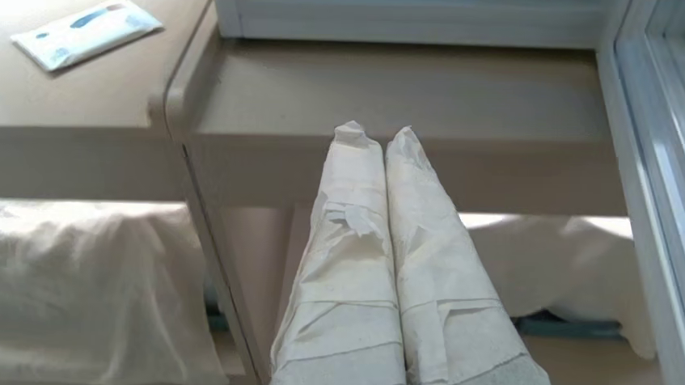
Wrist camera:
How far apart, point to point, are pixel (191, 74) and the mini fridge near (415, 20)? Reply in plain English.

~0.203 m

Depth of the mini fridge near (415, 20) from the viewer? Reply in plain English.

It's roughly 0.473 m from the lens.

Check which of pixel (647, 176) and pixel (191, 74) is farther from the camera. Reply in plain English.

It would be pixel (191, 74).

